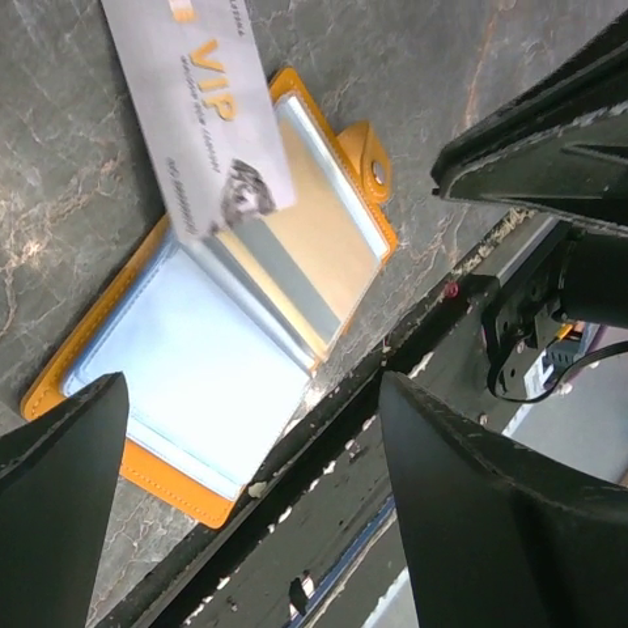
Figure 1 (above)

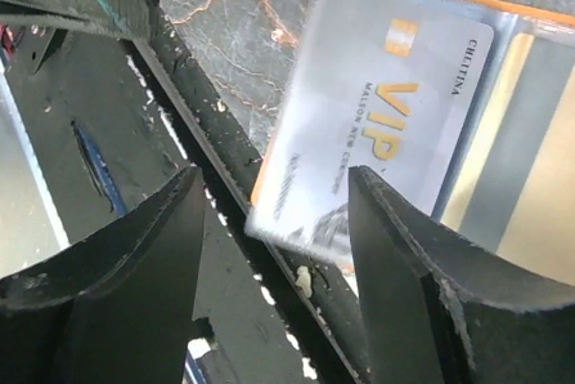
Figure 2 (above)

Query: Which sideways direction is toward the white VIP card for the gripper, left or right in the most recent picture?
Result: right
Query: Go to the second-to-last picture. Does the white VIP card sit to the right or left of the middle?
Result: left
